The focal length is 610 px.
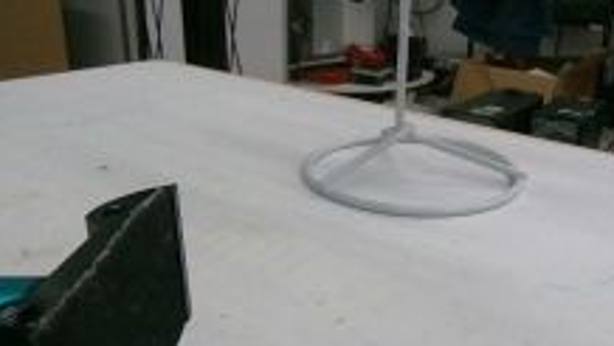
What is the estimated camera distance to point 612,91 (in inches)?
103.19

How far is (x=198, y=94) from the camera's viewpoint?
0.595 metres

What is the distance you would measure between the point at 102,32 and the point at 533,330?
93.50 inches

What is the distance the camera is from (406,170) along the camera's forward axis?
392 mm

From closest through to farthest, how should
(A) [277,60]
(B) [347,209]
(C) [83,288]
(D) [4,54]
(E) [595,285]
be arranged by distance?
(C) [83,288], (E) [595,285], (B) [347,209], (D) [4,54], (A) [277,60]

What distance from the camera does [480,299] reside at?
246mm

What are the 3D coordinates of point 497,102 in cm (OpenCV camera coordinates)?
(56.1, -20.7, 176.2)

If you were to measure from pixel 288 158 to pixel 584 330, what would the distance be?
0.768 ft

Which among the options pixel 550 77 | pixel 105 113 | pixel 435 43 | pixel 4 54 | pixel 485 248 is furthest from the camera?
pixel 435 43

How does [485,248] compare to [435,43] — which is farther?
[435,43]

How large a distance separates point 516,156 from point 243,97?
0.267 m

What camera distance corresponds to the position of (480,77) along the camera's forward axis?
8.762 feet

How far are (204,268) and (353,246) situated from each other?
0.071 m

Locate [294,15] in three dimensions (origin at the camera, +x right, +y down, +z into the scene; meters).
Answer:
(-0.054, -0.786, 3.105)

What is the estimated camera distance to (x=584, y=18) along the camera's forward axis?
2.725m

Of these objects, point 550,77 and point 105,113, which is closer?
point 105,113

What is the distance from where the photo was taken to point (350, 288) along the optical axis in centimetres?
25.7

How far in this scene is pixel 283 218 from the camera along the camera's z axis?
0.326m

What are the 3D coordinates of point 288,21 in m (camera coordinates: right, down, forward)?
(-0.079, -0.729, 2.988)

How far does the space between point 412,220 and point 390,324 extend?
0.096m

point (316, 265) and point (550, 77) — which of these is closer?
point (316, 265)

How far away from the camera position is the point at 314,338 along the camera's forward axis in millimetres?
224

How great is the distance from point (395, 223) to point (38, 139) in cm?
28.3
